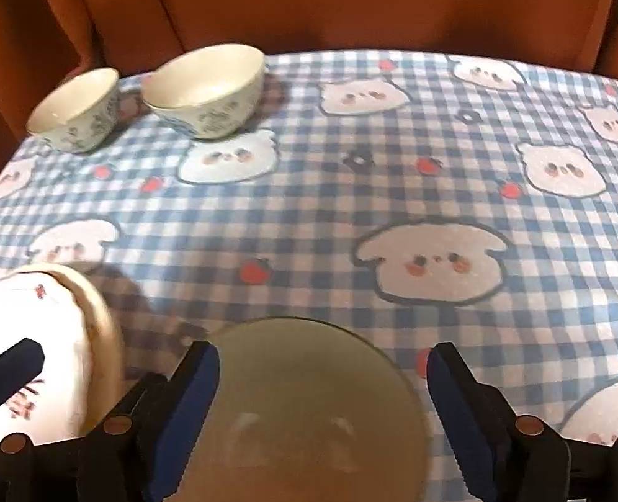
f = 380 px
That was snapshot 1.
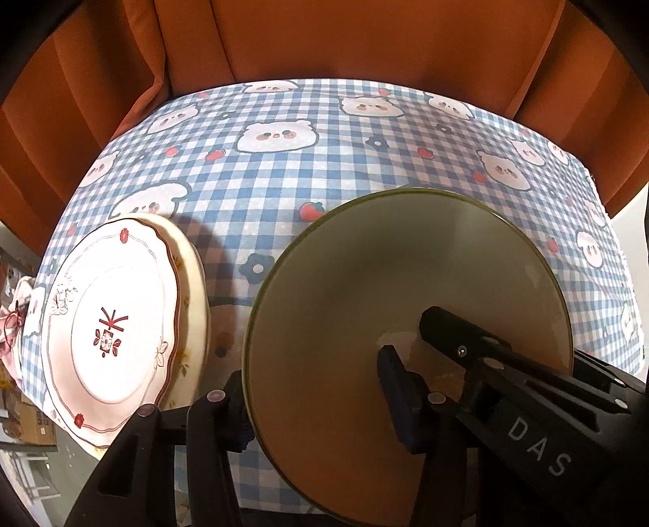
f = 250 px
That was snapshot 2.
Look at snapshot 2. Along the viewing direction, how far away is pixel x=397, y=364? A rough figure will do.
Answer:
100 millimeters
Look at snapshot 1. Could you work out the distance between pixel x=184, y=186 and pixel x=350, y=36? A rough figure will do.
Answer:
301 millimeters
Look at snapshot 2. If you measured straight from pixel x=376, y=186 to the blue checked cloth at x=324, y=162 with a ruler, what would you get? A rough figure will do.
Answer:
63 millimeters
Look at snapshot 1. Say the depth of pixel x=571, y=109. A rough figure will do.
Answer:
377 millimeters
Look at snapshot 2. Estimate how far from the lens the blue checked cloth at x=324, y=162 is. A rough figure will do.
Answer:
250 millimeters
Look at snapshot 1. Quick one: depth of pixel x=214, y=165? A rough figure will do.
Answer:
355 millimeters
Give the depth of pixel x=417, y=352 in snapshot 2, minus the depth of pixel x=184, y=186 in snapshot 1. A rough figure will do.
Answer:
-222 millimeters
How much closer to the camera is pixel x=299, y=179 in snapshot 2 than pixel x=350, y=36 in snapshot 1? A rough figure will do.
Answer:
212 millimeters
